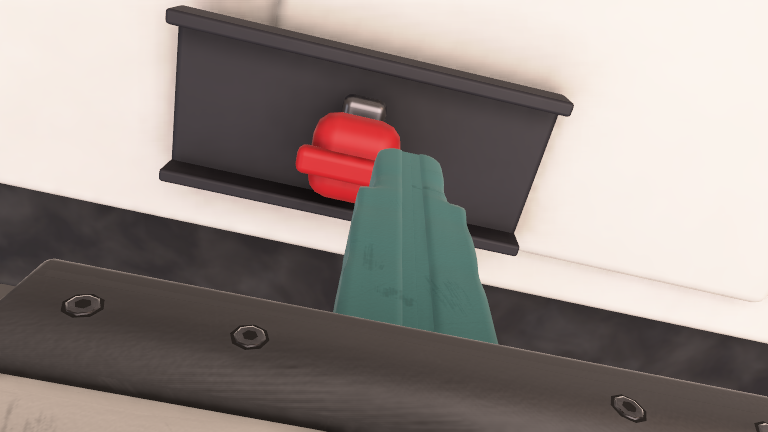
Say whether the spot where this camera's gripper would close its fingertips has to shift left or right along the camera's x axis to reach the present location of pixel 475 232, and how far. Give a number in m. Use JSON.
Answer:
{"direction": "right", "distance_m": 0.050}

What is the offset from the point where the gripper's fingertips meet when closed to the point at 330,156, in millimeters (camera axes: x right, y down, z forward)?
(-32, -18, 77)

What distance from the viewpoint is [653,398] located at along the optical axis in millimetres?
74

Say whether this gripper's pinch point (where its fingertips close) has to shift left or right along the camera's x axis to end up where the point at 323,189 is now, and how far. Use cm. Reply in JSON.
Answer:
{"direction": "left", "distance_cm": 3.7}

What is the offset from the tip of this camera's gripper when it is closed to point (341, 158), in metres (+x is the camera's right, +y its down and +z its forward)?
(-0.027, -0.017, 0.077)

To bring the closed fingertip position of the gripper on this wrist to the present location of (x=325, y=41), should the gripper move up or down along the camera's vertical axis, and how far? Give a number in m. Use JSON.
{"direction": "up", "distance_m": 0.083}

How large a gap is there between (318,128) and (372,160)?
0.03 meters

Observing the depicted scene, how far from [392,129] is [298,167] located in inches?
1.99

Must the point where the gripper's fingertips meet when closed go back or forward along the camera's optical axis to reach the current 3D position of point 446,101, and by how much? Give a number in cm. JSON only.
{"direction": "forward", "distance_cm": 12.2}

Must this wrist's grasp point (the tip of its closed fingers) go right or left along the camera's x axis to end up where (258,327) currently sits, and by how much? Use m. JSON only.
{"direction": "left", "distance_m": 0.023}

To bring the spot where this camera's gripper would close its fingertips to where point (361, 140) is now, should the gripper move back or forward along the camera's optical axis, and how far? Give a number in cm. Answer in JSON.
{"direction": "forward", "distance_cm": 7.8}

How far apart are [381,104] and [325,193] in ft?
0.18

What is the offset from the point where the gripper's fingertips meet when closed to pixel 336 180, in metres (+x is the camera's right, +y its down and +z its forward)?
(-0.030, -0.007, 0.086)

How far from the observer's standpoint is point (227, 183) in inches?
12.49

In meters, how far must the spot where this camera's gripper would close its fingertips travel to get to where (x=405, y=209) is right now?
0.05

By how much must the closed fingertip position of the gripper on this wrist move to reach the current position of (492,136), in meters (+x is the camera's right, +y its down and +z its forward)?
(0.057, -0.036, 0.130)

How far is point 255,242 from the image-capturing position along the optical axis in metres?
0.42

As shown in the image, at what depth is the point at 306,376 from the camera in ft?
0.21

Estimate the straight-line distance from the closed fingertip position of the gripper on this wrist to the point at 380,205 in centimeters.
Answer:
5.0

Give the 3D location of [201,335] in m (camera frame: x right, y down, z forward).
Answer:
(-0.022, 0.015, 0.066)
